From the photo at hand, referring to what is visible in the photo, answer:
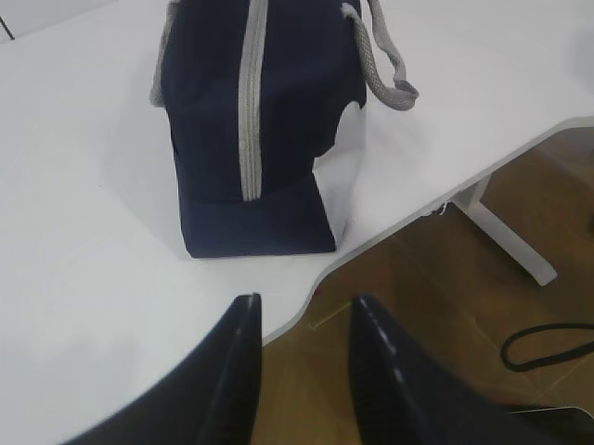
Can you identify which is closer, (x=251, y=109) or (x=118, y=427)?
(x=118, y=427)

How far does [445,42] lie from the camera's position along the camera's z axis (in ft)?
1.936

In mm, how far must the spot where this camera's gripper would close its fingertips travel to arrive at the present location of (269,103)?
204

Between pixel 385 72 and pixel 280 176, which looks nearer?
pixel 280 176

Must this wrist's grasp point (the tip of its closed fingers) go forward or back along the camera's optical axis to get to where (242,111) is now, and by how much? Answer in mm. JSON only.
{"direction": "forward", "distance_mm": 177}

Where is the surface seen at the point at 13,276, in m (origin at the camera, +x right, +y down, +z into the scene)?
(-0.271, 0.066, 0.441)

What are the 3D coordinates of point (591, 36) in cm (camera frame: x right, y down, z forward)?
(36.7, -21.3, 57.3)

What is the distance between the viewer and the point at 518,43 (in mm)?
577

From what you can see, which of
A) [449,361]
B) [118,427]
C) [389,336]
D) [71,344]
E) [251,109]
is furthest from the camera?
[449,361]

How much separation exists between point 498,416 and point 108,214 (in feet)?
1.523

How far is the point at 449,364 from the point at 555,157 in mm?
803

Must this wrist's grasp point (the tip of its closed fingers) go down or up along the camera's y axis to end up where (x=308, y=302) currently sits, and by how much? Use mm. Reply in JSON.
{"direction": "down", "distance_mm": 55}

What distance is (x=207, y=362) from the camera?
8.3 cm

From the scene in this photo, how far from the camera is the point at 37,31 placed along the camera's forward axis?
69.0 centimetres

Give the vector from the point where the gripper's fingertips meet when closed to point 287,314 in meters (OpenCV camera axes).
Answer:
(-0.011, 0.061, 0.275)

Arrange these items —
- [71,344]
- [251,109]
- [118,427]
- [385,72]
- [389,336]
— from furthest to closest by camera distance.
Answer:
[385,72] → [71,344] → [251,109] → [389,336] → [118,427]

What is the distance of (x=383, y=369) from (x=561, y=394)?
1.206 metres

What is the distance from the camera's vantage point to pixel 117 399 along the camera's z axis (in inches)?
14.44

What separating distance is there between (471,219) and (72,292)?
1.198 metres

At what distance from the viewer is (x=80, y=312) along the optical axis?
413 millimetres

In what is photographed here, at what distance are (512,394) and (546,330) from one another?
0.653 feet

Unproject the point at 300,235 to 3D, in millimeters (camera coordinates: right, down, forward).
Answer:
(3, 24, 396)

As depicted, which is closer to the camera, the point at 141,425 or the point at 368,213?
the point at 141,425

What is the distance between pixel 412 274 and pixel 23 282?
1.040m

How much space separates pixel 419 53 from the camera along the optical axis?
58.2 centimetres

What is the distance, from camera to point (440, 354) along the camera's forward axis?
115.1 cm

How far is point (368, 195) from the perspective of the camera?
1.505 ft
